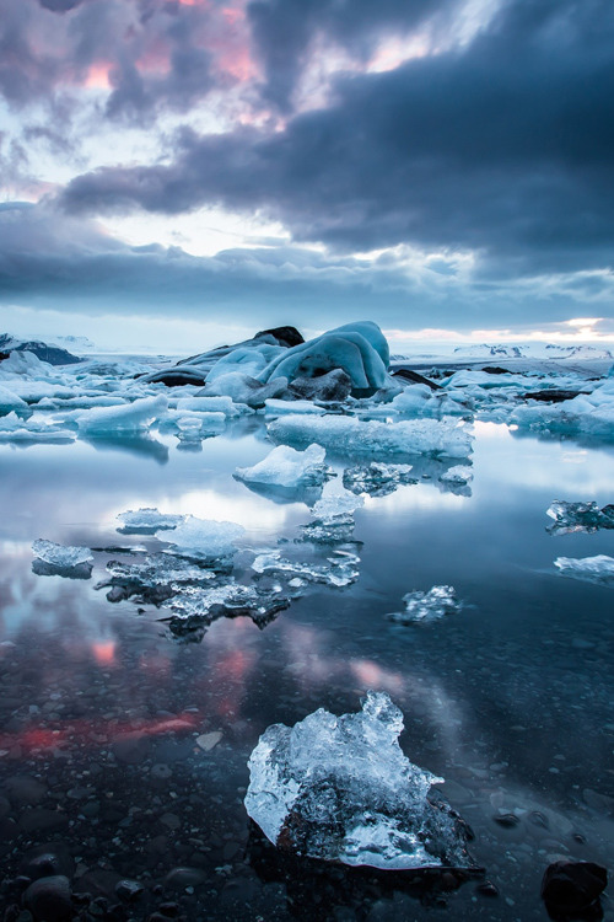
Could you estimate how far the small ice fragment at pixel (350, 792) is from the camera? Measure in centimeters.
around 136.8 cm
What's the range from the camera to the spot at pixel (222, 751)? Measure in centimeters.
around 142.2 cm
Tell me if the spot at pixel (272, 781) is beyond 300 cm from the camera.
nope
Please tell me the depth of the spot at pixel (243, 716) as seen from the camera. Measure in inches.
around 58.1 in
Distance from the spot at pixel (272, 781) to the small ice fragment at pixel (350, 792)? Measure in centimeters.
around 15.5 cm
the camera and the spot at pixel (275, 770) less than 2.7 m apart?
yep
